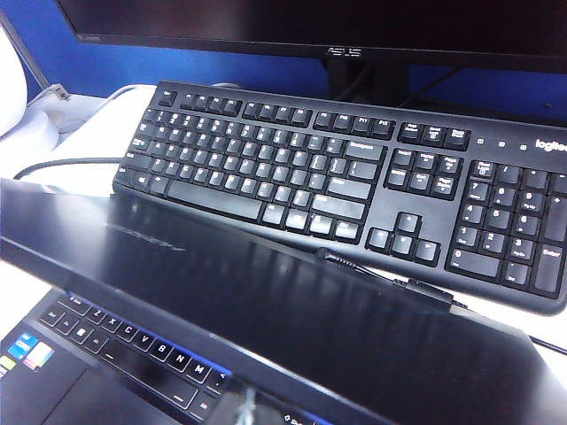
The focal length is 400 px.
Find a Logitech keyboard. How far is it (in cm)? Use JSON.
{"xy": [452, 201], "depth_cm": 32.9}
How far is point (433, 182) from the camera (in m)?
0.337
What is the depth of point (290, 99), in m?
0.413
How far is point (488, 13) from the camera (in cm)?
25.8
